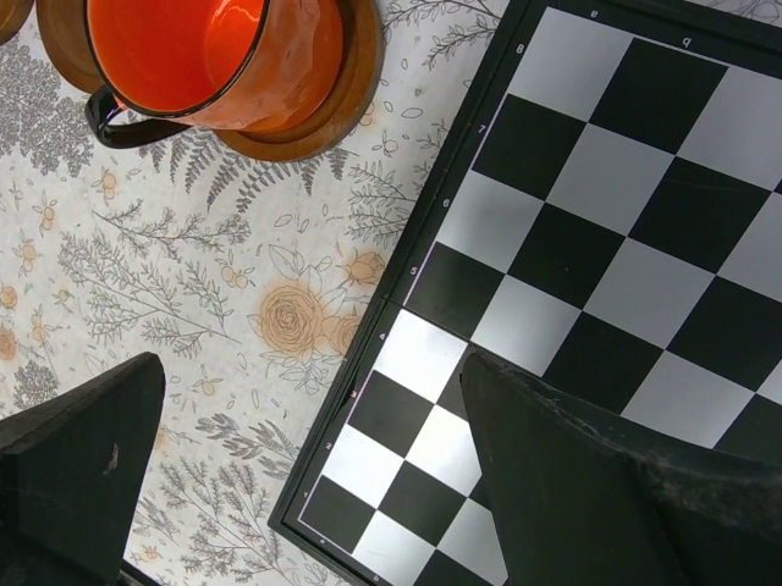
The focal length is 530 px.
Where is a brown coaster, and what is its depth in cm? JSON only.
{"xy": [308, 139], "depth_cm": 27.6}
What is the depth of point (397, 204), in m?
0.274
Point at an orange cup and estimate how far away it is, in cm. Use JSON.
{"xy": [214, 64], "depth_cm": 28.2}
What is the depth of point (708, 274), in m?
0.209
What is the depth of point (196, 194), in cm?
32.1
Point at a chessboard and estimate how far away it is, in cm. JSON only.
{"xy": [610, 255], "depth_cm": 22.2}
